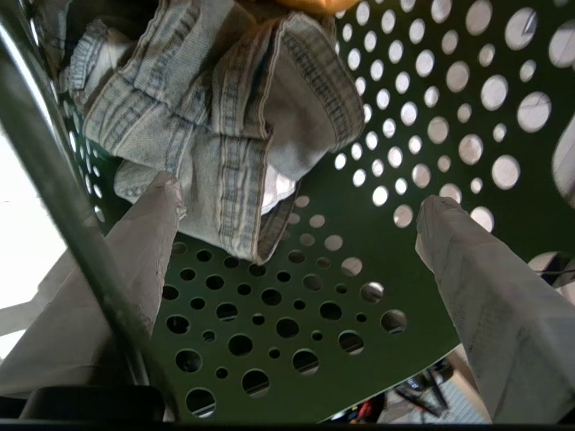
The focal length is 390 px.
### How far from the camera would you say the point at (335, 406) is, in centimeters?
I'd estimate 24 centimeters.

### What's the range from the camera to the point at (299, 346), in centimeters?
Approximately 27 centimeters.

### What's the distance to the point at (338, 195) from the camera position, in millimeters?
Maybe 346 millimeters.

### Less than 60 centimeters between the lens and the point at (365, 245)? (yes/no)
yes

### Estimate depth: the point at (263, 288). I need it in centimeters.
Estimated at 31 centimeters.

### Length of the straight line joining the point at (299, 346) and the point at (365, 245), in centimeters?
Just about 10 centimeters.

